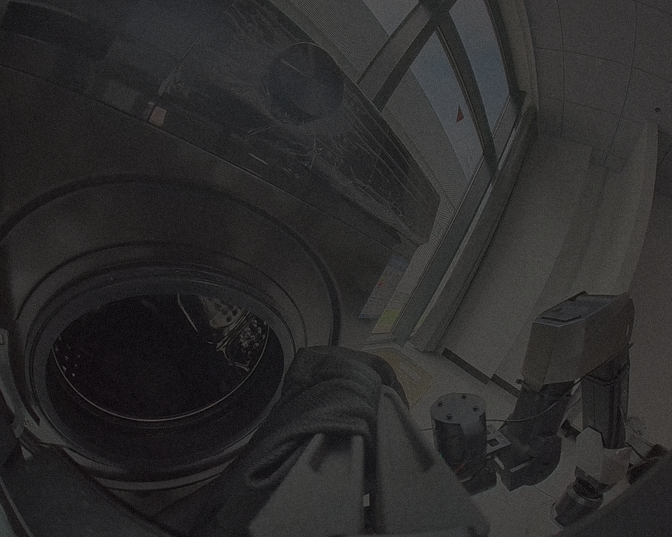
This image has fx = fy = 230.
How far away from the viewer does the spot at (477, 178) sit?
179.7 cm
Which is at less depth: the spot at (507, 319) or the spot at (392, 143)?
the spot at (392, 143)
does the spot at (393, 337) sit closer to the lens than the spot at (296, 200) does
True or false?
false
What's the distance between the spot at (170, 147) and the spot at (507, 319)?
255.5 cm
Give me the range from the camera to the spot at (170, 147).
12.1 cm
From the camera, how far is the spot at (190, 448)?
26.5 cm
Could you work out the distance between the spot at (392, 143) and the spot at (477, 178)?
210.5 cm
